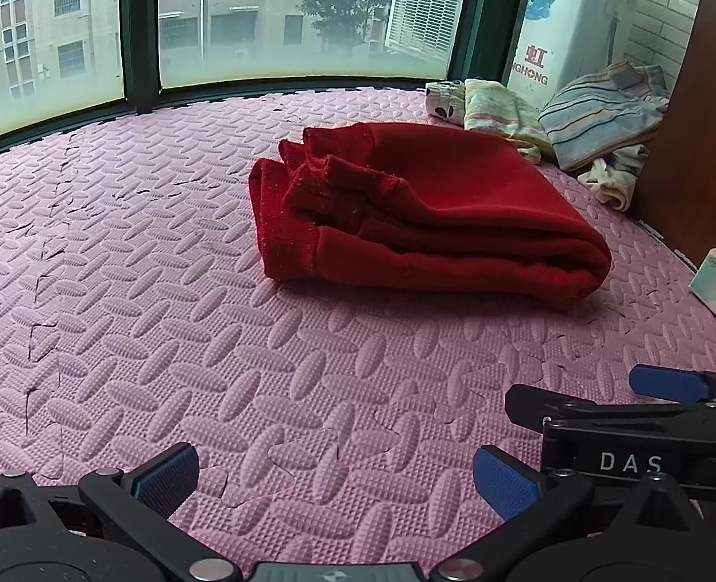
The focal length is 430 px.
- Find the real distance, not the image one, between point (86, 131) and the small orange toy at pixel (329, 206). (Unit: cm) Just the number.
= Not in the image
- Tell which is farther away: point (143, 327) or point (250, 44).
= point (250, 44)
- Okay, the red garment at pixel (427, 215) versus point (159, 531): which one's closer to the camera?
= point (159, 531)
